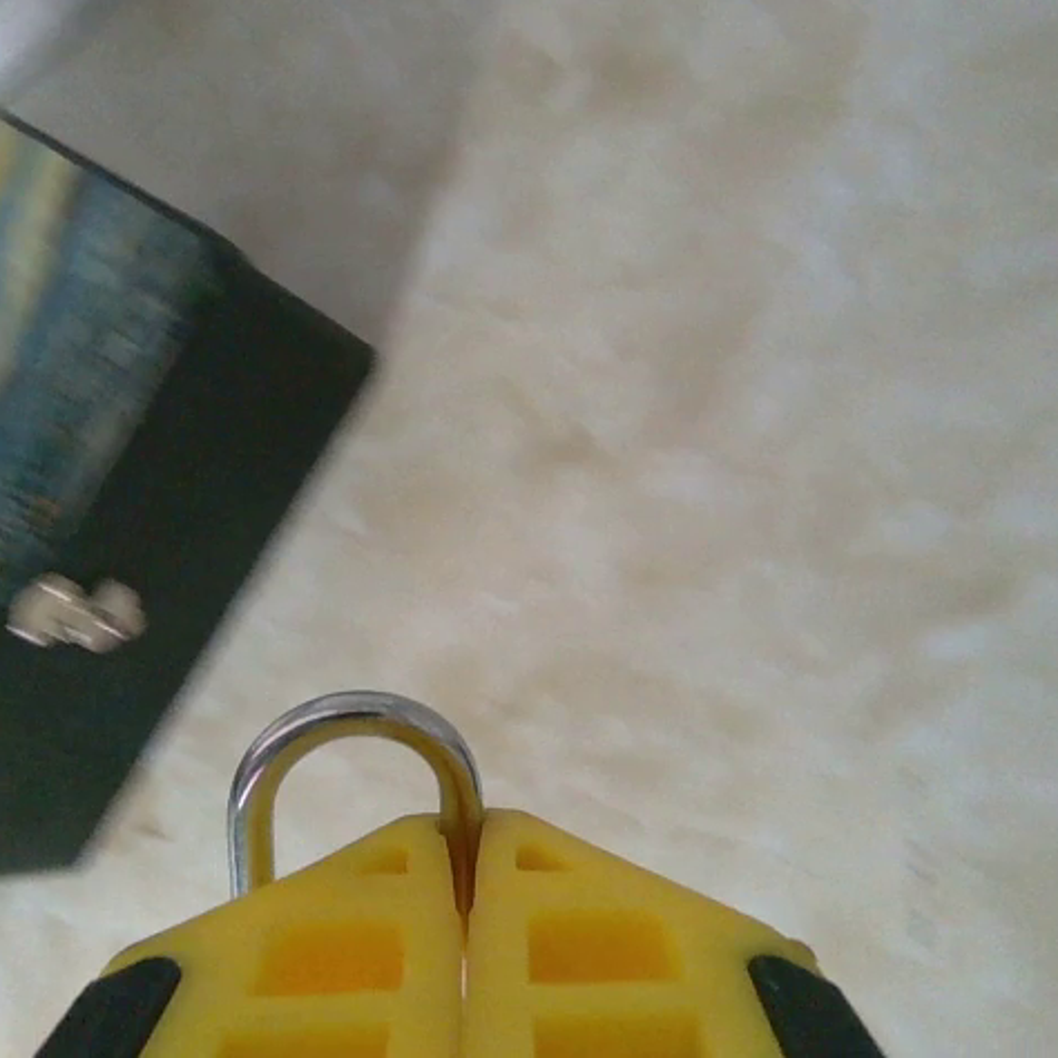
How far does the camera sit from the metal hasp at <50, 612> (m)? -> approximately 0.267 m
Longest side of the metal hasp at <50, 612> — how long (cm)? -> approximately 4.4 cm
